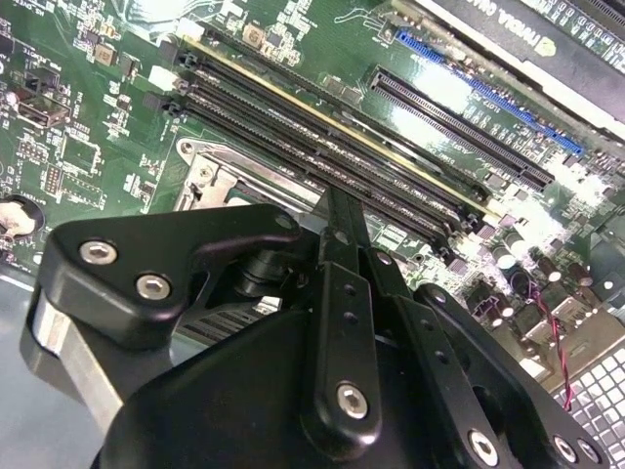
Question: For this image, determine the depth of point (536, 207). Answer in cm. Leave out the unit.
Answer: 18.2

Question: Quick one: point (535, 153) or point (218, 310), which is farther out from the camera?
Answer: point (535, 153)

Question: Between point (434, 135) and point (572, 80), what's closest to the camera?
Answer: point (572, 80)

